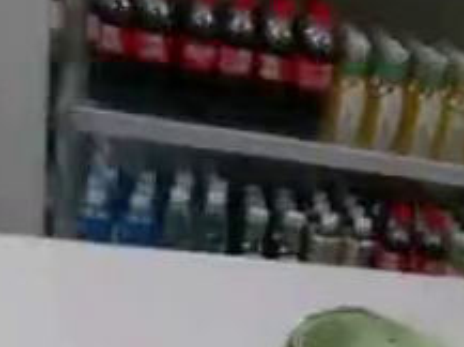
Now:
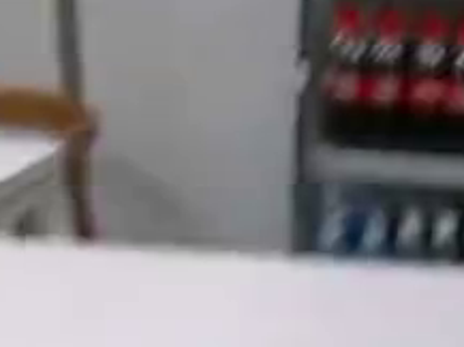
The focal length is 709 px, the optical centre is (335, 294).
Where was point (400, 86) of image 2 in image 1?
[171, 44]
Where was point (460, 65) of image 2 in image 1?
[234, 29]
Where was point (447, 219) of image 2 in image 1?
[219, 189]
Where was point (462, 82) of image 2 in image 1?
[235, 48]
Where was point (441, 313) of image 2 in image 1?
[136, 301]
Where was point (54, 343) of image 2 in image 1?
out of view
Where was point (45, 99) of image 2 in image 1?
out of view
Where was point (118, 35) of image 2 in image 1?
out of view
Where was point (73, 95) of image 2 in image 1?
out of view
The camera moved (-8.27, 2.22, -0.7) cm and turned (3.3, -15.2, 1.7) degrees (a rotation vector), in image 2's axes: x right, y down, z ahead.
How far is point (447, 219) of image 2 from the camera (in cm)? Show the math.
Match in image 1: (219, 189)
Lens distortion: small
Corrected for the turn = (219, 189) rotated by (-3.3, 15.2, -1.7) degrees = (406, 232)
Shift in x = 406 − 447 = -41 px
Pixels from centre = 406 − 335 = 71 px
Depth = (focal length × move right − pixels from centre × move ahead) / shift = (709 × (-8.27) − 71 × (-0.7)) / (-41) = (-5863.43 − (-49.7)) / (-41) = -5813.73 / (-41) = 141.8 cm
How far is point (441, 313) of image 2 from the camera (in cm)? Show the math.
Match in image 1: (136, 301)
Lens distortion: small
Corrected for the turn = (136, 301) rotated by (-3.3, 15.2, -1.7) degrees = (330, 344)
Shift in x = 330 − 441 = -111 px
Pixels from centre = 330 − 335 = -5 px
Depth = (focal length × move right − pixels from centre × move ahead) / shift = (709 × (-8.27) − (-5) × (-0.7)) / (-111) = (-5863.43 − 3.5) / (-111) = -5866.93 / (-111) = 52.9 cm
